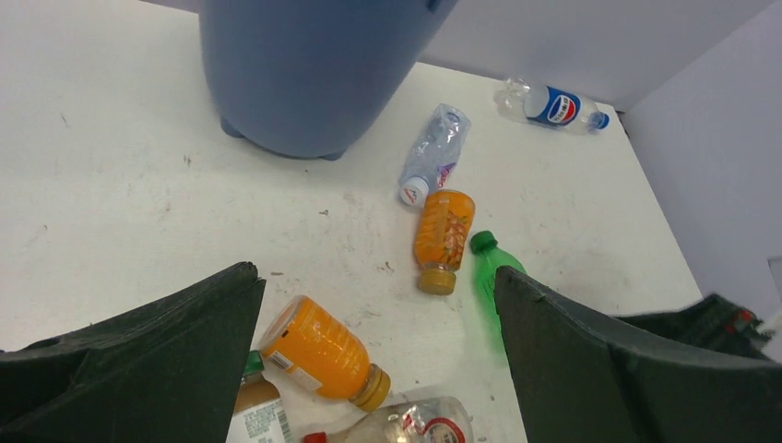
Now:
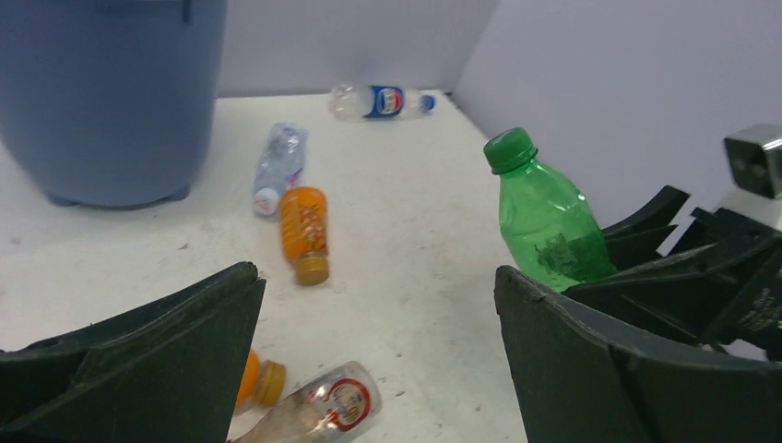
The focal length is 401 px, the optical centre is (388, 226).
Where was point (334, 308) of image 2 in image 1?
[444, 325]
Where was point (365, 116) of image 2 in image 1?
[530, 118]
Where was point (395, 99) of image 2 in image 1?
[568, 109]
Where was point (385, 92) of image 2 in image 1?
[562, 100]
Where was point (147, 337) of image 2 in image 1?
on the gripper
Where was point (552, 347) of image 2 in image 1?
on the gripper
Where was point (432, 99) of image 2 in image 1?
[605, 118]
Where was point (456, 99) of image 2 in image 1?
[626, 121]
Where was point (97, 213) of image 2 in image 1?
[258, 152]
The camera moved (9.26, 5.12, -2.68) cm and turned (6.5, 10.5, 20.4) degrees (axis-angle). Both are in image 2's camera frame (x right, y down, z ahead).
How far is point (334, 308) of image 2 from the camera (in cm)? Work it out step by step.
Match in image 1: (444, 325)
Lens distortion: small
Corrected for the turn = (444, 325) rotated by (-6.5, -10.5, -20.4) degrees = (412, 358)
Shift in x = 412 - 334 = 78 px
Pixels from centre = 412 - 388 = 24 px
Depth = (focal length * move right - pixels from centre * move ahead) / shift = (401 * 9.26 - 24 * (-2.68)) / 78 = (3713.26 - (-64.32)) / 78 = 3777.58 / 78 = 48.4 cm
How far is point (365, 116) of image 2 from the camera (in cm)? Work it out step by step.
Match in image 1: (530, 118)
Lens distortion: small
Corrected for the turn = (530, 118) rotated by (-6.5, -10.5, -20.4) degrees = (415, 141)
Shift in x = 415 - 365 = 50 px
Pixels from centre = 415 - 388 = 27 px
Depth = (focal length * move right - pixels from centre * move ahead) / shift = (401 * 9.26 - 27 * (-2.68)) / 50 = (3713.26 - (-72.36)) / 50 = 3785.62 / 50 = 75.7 cm
